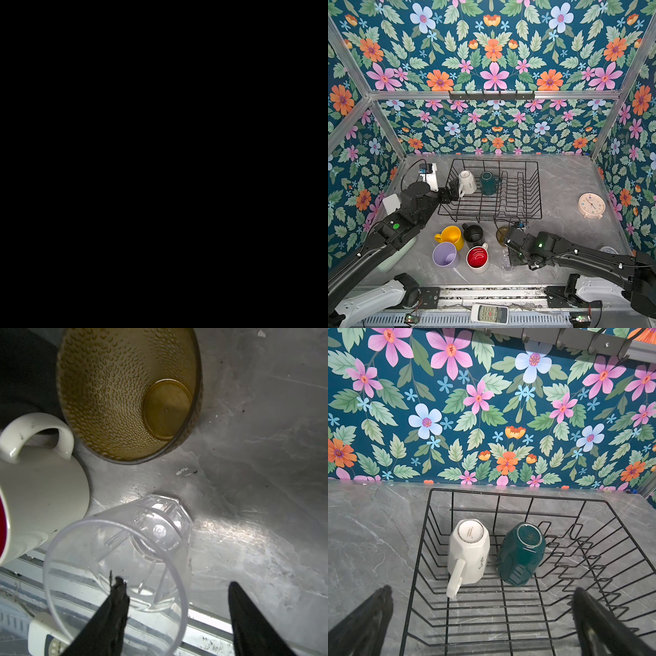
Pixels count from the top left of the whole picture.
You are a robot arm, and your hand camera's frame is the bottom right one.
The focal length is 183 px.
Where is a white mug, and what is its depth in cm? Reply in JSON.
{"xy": [469, 552], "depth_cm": 30.4}
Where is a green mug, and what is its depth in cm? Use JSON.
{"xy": [521, 552], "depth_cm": 31.6}
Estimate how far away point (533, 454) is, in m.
0.593
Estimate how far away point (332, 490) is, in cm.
51.3
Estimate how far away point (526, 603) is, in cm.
37.9
